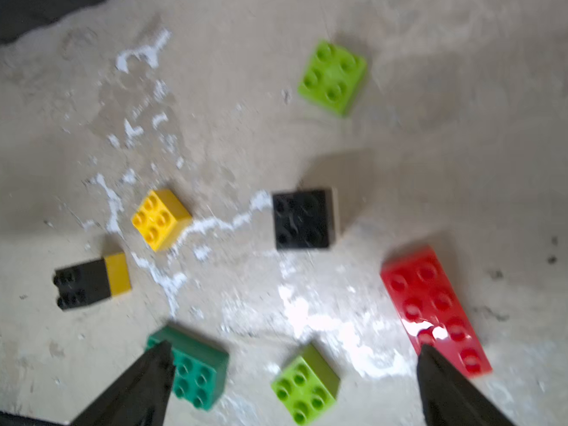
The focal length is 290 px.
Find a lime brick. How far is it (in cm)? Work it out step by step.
Pixel: (305, 385)
Endpoints: (284, 404), (330, 367)
Size in pixels = √((330 − 284)² + (404 − 367)²) = 59 px
True size ≈ 3.7 cm
Distance from the camera = focal length × true size / size in pixels = 290 × 3.7 / 59 = 18.2 cm
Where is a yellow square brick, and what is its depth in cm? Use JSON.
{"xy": [162, 217], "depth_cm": 21.3}
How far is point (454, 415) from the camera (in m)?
0.076
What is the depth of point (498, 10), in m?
0.159
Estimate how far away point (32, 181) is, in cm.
29.7
